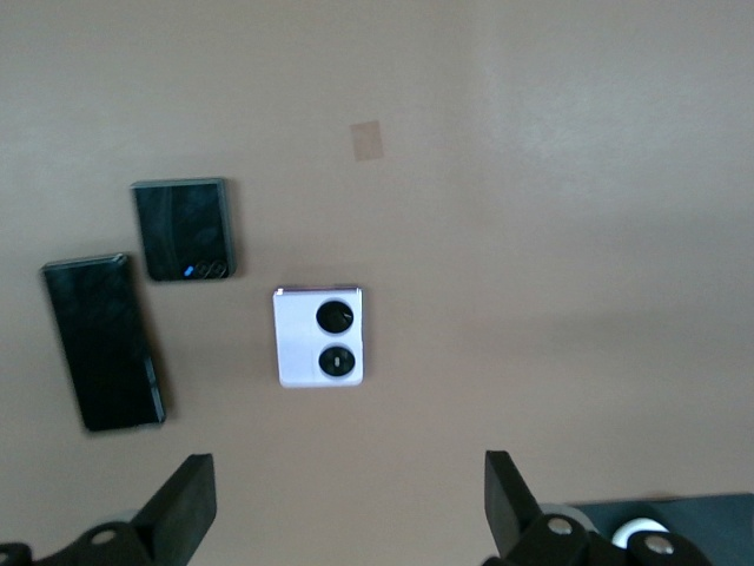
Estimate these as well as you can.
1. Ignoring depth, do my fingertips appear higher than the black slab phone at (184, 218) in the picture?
No
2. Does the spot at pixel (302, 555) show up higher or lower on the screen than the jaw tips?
Lower
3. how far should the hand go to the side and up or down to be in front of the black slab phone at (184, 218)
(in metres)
Left 0.150 m, then up 0.100 m
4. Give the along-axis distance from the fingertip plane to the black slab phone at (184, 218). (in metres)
~0.217 m
